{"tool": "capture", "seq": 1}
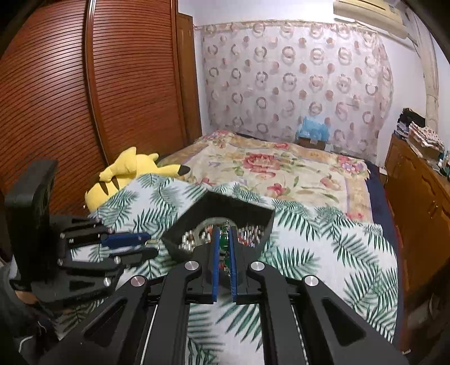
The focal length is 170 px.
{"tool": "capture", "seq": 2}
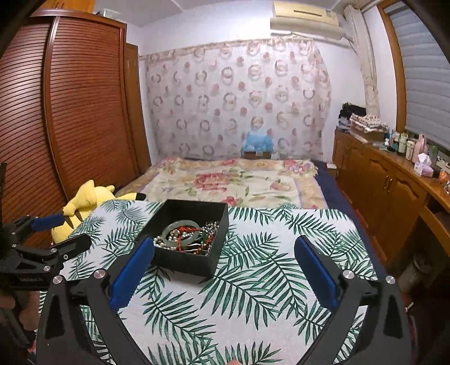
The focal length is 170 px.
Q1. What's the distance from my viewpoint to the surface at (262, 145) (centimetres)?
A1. 196.1 cm

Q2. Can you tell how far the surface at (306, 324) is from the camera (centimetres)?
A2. 15.3 cm

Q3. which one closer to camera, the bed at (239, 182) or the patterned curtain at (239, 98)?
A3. The bed

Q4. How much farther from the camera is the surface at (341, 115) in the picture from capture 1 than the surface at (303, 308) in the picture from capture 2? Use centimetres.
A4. 125.8 cm

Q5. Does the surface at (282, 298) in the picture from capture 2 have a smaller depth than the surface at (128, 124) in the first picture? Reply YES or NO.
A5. YES

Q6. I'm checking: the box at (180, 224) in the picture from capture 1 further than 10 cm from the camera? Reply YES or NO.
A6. YES

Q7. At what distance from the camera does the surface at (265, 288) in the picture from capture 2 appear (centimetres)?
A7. 21.6 cm

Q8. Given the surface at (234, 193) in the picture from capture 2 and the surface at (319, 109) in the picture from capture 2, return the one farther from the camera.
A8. The surface at (319, 109) in the picture from capture 2

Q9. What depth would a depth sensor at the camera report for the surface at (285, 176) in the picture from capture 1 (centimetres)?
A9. 96.5 cm

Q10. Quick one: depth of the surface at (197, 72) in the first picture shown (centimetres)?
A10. 195.2 cm

